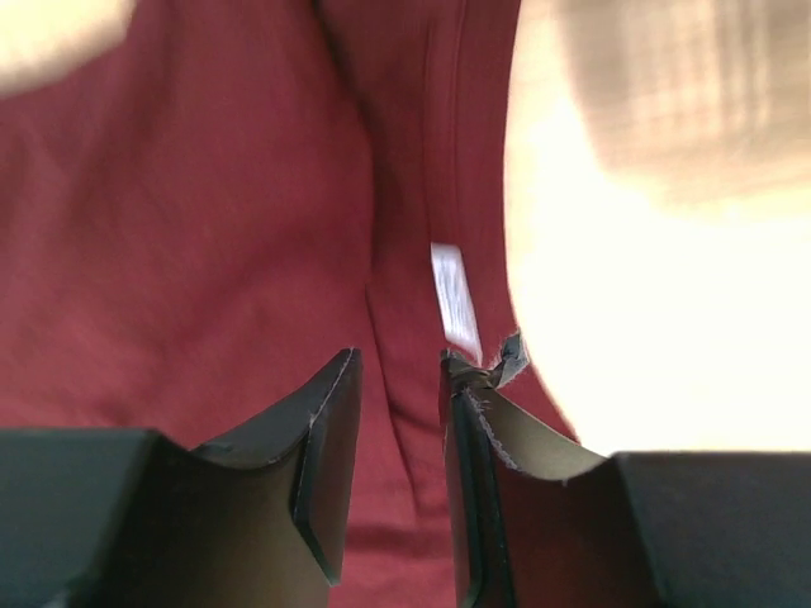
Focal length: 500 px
> Is the dark maroon cloth t-shirt at (229, 195) more than 4 centimetres from the gripper's fingertips in a straight line?
yes
> Against the small white label, is the dark maroon cloth t-shirt at (229, 195) positioned right or left in this shot?
left
